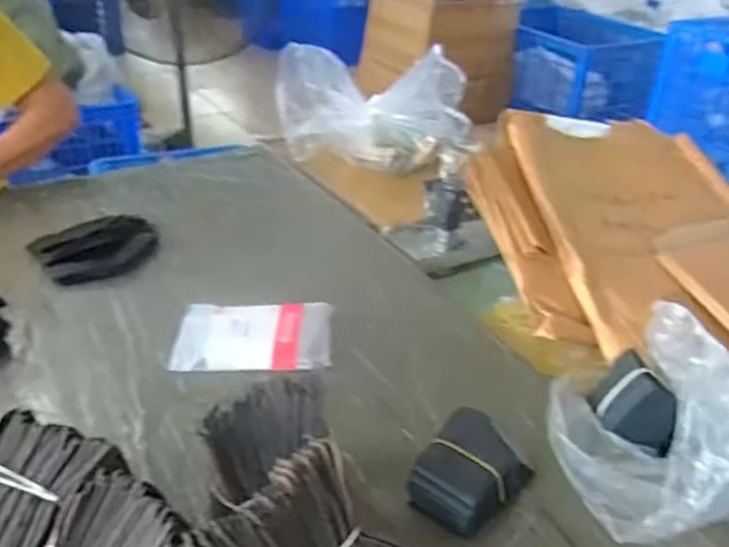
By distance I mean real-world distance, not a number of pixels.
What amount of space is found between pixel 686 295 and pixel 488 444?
1.270ft

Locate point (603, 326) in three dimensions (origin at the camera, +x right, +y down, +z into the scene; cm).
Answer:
(28.2, 6.3, 80.5)

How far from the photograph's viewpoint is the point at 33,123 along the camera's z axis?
1152 mm

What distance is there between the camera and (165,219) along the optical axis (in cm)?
103.5

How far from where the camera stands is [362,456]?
660 mm

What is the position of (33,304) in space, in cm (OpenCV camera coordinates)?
(-41.1, 3.9, 85.8)

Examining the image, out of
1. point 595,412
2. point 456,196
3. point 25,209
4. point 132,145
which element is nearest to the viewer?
point 595,412

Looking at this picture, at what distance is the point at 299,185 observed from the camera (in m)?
1.150

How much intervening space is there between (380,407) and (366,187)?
1.958ft

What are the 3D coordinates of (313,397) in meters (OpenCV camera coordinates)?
(-0.042, 0.100, 0.554)

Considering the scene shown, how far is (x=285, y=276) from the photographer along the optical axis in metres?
0.932

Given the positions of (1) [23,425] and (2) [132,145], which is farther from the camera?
(2) [132,145]

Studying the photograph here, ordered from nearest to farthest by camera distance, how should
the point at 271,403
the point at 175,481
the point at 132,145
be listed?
the point at 271,403, the point at 175,481, the point at 132,145

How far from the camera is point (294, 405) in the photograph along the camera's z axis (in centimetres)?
55.0

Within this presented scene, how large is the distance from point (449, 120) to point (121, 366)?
72.6cm

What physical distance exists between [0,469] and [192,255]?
45.0 cm

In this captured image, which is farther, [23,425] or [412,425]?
[412,425]

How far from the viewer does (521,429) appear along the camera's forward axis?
26.19 inches

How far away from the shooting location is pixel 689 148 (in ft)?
3.510

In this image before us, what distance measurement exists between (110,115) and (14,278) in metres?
1.486

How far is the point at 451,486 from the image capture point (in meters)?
0.581

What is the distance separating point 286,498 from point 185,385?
311mm

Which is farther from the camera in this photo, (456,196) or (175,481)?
(456,196)
